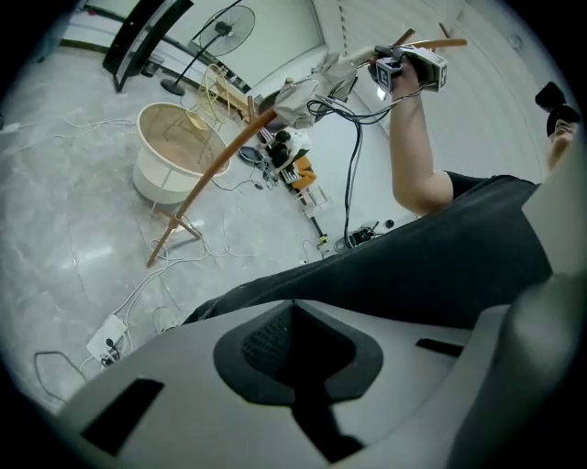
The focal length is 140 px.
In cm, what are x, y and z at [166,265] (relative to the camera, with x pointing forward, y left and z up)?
(81.8, 95.4, -23.1)

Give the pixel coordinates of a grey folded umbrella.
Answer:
(302,92)

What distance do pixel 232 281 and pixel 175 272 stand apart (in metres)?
0.541

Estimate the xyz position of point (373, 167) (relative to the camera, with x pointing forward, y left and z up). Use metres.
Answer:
(3.330, -2.242, 1.885)

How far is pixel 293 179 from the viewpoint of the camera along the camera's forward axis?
137.77 inches

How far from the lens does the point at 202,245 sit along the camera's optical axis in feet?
3.780

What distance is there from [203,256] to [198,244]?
127 millimetres

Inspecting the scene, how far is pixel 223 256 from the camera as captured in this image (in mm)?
1318

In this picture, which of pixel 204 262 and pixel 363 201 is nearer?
pixel 204 262

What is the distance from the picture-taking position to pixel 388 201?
3.403 metres

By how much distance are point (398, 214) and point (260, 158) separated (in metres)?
3.913

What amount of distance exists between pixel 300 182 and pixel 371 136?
2.480 metres

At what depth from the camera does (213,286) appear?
1.085 m

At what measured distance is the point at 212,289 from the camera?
1064 millimetres

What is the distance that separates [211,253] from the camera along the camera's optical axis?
1.211m

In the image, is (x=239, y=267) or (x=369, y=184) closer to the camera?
(x=239, y=267)

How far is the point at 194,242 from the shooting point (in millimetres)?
1105
